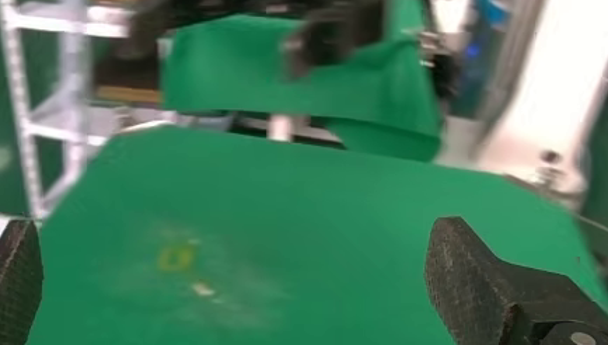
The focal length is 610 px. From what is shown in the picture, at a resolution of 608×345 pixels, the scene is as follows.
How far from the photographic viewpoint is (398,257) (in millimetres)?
678

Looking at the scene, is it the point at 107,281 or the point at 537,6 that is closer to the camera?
the point at 107,281

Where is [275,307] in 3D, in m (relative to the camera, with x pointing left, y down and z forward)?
(0.029, 0.129, 0.583)

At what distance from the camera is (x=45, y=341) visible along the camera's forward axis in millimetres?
493

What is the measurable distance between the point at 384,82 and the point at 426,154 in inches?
7.63

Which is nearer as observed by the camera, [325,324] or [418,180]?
[325,324]

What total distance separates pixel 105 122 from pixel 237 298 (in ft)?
4.275

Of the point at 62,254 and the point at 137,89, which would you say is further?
the point at 137,89

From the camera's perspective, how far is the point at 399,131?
145.1 cm

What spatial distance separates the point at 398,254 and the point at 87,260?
0.331 m

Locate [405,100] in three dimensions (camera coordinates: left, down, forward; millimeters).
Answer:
(-214, -157, 1411)

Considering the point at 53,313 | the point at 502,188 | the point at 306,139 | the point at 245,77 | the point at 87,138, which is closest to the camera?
the point at 53,313

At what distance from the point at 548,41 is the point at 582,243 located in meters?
1.150

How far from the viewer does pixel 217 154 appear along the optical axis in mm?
803

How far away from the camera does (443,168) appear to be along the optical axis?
86.0 cm

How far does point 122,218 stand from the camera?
2.158 feet

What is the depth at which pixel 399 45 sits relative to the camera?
4.540 ft

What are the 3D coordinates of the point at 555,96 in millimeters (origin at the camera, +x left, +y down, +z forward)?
(-669, -205, 1822)

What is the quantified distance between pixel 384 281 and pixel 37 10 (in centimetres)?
128.0

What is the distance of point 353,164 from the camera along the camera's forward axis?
32.68 inches

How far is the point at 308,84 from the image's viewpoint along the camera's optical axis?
1.450m

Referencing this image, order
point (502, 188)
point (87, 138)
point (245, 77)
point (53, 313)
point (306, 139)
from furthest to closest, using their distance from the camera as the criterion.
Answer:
point (306, 139), point (245, 77), point (502, 188), point (87, 138), point (53, 313)

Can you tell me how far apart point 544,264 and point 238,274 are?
1.098 ft
